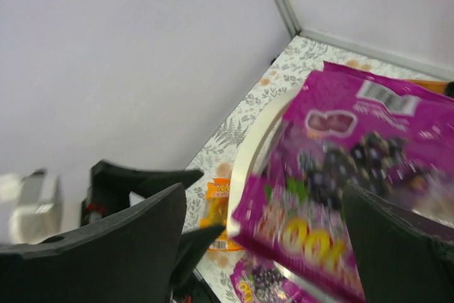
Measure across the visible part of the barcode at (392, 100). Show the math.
True size ~ 4.2 cm
Edge pixels: (359, 89), (415, 108)
Size in the image = sqrt((415 - 359)**2 + (108 - 89)**2) = 59 px
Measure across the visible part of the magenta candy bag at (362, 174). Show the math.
True size ~ 16.4 cm
Edge pixels: (306, 279), (411, 83)
Size in the image = sqrt((411 - 306)**2 + (279 - 83)**2) = 222 px
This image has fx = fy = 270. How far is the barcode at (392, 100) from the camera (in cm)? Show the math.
Depth = focal length * true size / size in the image = 270 * 4.2 / 59 = 19.2 cm
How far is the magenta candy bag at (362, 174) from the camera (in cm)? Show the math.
Depth = focal length * true size / size in the image = 270 * 16.4 / 222 = 19.9 cm
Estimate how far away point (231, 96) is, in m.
0.875
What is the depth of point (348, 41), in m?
0.772
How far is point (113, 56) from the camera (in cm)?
59.6
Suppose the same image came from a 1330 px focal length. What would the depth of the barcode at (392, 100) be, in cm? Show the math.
Depth = focal length * true size / size in the image = 1330 * 4.2 / 59 = 94.7 cm
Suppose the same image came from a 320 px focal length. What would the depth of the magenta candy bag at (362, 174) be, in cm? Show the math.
Depth = focal length * true size / size in the image = 320 * 16.4 / 222 = 23.6 cm
